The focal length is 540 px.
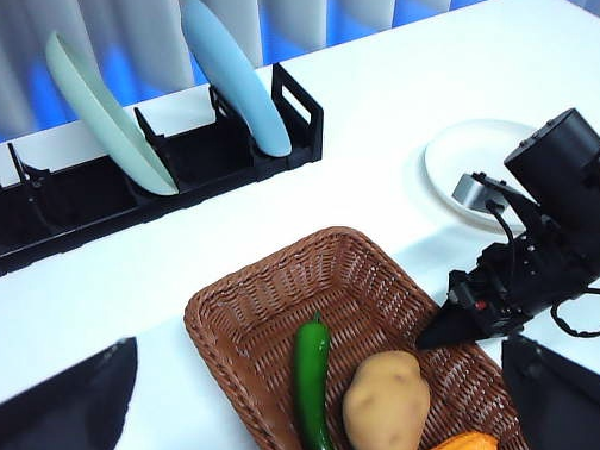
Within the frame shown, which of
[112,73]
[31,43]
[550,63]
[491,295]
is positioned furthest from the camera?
[550,63]

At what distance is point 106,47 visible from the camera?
0.772m

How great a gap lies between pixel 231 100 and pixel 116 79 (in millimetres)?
275

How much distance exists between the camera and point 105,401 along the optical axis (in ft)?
0.316

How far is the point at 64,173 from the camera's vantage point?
0.666 m

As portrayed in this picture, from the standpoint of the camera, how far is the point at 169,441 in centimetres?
46.3

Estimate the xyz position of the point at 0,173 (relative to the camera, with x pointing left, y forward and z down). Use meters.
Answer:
(0.372, 0.695, -0.064)

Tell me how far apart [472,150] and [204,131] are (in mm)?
362

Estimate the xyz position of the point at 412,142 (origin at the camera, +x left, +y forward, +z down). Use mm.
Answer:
(-158, 756, -116)

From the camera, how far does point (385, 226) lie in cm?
64.4

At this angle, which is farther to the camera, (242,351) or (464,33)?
(464,33)

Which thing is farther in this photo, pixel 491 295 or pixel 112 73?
pixel 112 73

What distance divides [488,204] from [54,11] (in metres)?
0.567

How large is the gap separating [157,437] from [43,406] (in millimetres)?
428

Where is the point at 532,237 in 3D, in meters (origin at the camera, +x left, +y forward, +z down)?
(-0.174, 0.398, 0.009)

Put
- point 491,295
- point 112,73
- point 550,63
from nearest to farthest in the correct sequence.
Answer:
point 491,295 → point 112,73 → point 550,63

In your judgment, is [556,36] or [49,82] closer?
[49,82]

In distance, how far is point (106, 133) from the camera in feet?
1.750

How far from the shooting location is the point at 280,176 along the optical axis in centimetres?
70.0

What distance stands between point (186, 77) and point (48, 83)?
0.188m

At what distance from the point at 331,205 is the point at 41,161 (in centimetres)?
37.6

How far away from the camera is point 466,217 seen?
65.6cm

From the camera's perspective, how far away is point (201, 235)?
0.629 meters
